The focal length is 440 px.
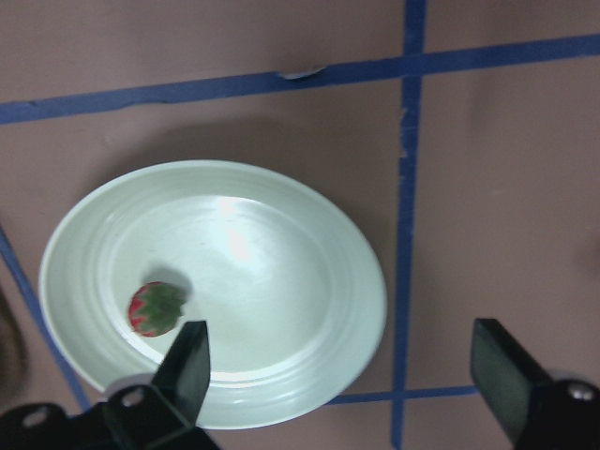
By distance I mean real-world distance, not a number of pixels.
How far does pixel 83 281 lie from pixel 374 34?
209 millimetres

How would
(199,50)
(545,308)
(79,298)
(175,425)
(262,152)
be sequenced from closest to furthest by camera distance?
(175,425)
(199,50)
(262,152)
(79,298)
(545,308)

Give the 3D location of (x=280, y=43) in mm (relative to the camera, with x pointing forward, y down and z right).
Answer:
(203, -84, -12)

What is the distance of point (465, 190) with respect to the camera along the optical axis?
243 mm

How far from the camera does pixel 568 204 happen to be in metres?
0.248

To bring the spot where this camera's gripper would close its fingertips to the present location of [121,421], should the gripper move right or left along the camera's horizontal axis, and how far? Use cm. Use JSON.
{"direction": "left", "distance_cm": 5.0}

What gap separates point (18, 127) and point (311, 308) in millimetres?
189

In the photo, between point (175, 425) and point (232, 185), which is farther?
point (232, 185)

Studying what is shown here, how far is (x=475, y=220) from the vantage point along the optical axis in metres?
0.253

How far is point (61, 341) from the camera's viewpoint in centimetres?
26.3

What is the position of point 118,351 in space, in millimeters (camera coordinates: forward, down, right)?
(284, 83, -123)

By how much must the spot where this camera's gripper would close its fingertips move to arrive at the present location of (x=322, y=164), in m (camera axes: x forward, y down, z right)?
(0.075, -0.070, -0.003)

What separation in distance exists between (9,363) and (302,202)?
0.816 feet

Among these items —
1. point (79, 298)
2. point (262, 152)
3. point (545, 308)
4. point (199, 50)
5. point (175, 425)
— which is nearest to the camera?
point (175, 425)

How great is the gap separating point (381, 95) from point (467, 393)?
23.7cm

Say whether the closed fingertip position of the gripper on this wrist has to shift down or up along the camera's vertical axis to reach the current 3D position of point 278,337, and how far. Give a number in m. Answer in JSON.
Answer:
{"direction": "down", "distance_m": 0.036}

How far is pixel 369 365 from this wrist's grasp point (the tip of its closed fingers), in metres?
0.168

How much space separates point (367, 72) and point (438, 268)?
0.417 feet

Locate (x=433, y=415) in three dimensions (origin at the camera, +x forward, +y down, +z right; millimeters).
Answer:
(341, 150, 98)

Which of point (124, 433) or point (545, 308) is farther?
point (545, 308)

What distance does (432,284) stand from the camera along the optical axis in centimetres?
27.6

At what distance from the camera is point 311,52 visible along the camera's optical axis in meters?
0.205

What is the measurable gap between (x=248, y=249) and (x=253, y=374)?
10.1cm

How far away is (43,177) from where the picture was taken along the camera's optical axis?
0.776 feet

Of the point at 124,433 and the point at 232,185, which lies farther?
the point at 232,185

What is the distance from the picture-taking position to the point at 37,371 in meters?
0.313

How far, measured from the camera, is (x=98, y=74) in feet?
0.688
